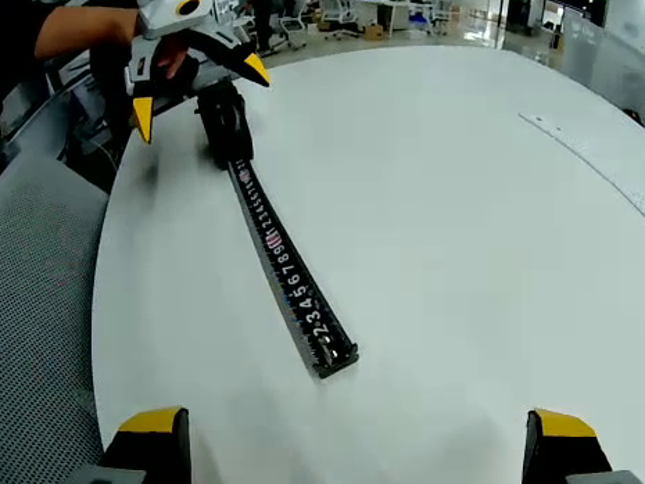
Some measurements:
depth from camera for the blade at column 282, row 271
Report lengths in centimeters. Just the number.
18.9
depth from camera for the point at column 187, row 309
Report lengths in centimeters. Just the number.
19.2
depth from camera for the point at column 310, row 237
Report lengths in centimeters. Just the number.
21.3
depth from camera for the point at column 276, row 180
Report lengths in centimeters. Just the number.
26.2
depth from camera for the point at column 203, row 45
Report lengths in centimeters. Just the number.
26.0
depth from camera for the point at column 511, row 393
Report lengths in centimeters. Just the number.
12.3
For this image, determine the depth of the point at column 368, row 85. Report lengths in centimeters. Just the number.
38.4
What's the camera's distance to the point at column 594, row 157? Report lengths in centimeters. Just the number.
24.0
